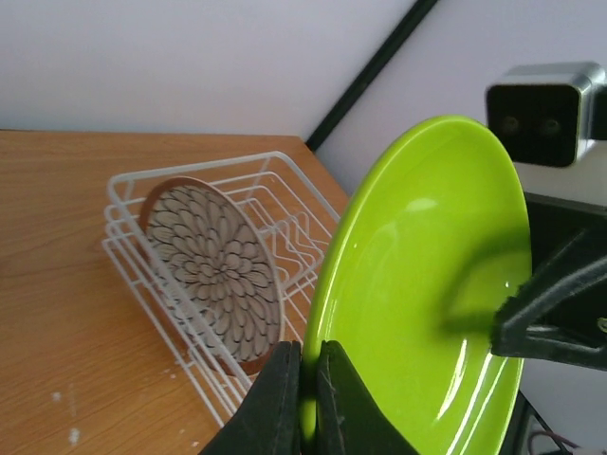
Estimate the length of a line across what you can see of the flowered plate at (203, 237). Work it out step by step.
True size ≈ 20.4 cm
Edges: (184, 177), (250, 373)
Size in pixels = √((250 - 184)² + (373 - 177)²) = 207 px
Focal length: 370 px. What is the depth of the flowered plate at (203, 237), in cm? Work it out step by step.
Depth = focal length · true size / size in pixels = 370 · 20.4 / 207 = 36.5 cm
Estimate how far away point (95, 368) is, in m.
0.36
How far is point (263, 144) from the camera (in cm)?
82.0
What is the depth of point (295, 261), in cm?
63.0
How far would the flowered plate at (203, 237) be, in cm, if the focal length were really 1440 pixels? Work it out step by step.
Depth = focal length · true size / size in pixels = 1440 · 20.4 / 207 = 141.9 cm
